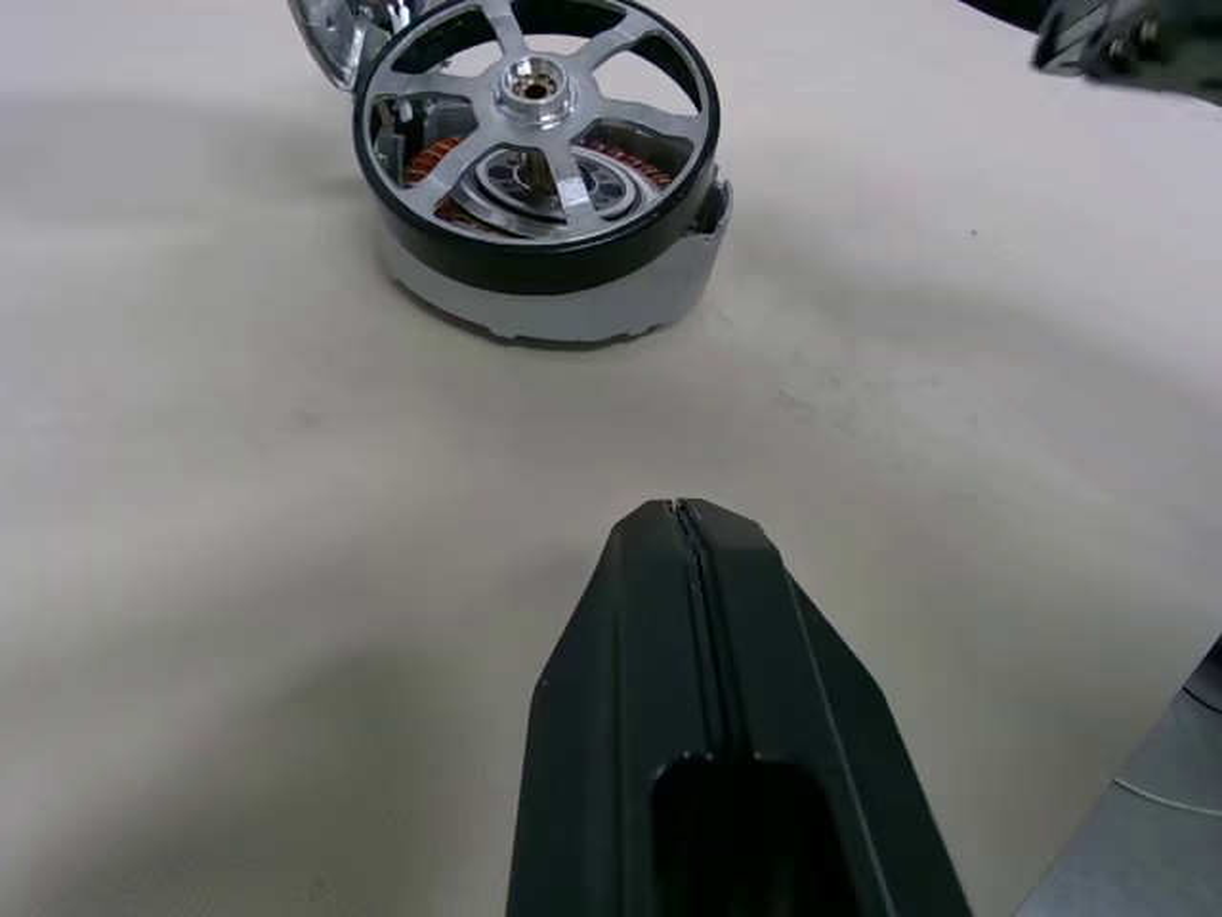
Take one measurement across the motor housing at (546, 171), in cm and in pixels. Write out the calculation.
True size ≈ 8.6 cm
Edge pixels: (361, 171), (718, 171)
Apparent size = 718 − 361 = 357 px
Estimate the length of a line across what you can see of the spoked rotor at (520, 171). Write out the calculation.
True size ≈ 8.6 cm
Edge pixels: (361, 171), (718, 171)
Apparent size = 718 − 361 = 357 px
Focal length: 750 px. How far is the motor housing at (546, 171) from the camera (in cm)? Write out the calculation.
Distance = focal length × true size / apparent size = 750 × 8.6 / 357 = 18.1 cm
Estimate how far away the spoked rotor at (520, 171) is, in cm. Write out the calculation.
Distance = focal length × true size / apparent size = 750 × 8.6 / 357 = 18.1 cm
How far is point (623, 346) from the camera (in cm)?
19.7
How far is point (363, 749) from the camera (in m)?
0.095
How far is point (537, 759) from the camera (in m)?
0.061
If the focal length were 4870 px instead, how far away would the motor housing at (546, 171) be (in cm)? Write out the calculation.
Distance = focal length × true size / apparent size = 4870 × 8.6 / 357 = 117.3 cm
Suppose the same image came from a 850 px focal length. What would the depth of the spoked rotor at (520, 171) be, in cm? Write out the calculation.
Distance = focal length × true size / apparent size = 850 × 8.6 / 357 = 20.5 cm
